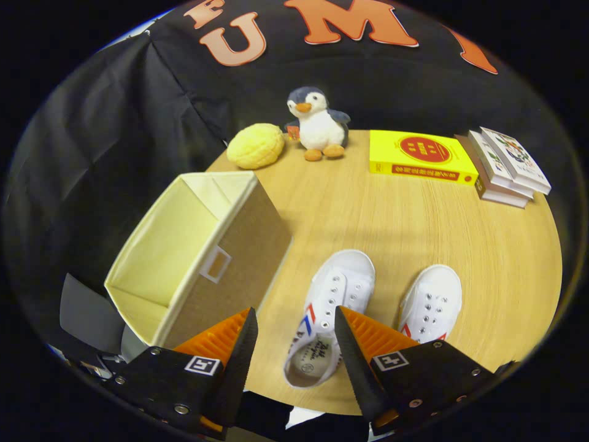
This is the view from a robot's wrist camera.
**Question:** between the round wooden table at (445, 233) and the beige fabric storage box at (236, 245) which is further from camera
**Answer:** The round wooden table

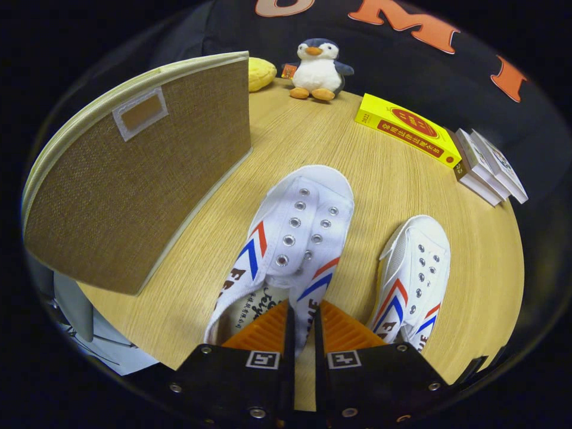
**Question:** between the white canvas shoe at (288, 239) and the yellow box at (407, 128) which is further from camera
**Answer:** The yellow box

